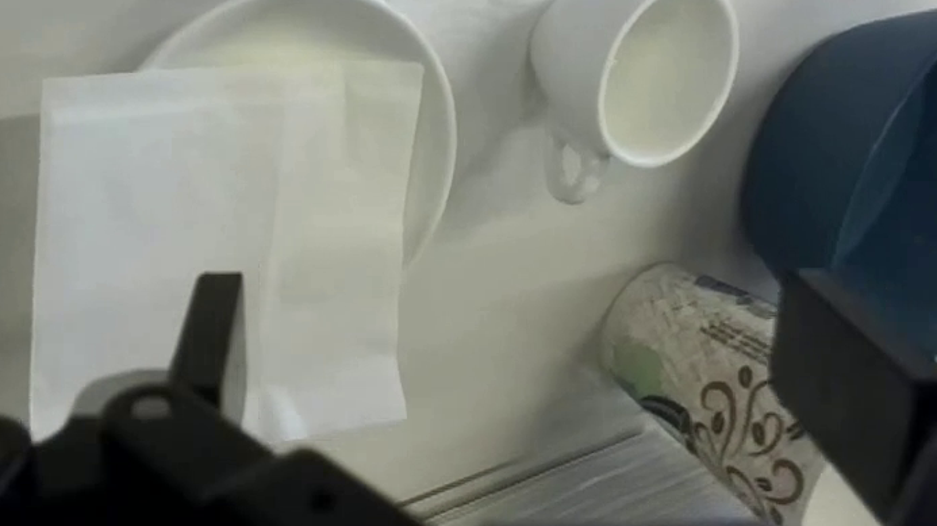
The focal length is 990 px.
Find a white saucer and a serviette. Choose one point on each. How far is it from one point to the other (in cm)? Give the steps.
White saucer: pixel (436, 131), depth ≈ 31.8 cm
Serviette: pixel (160, 196), depth ≈ 28.3 cm
Gap across the image ≈ 8.5 cm
Depth gap = 31.8 − 28.3 = 3.5 cm
Total distance = √(gap across the image² + depth gap²) = √(8.5² + 3.5²) = 9.2 cm
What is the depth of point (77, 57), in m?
0.26
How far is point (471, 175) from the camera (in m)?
0.35
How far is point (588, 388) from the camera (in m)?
0.43
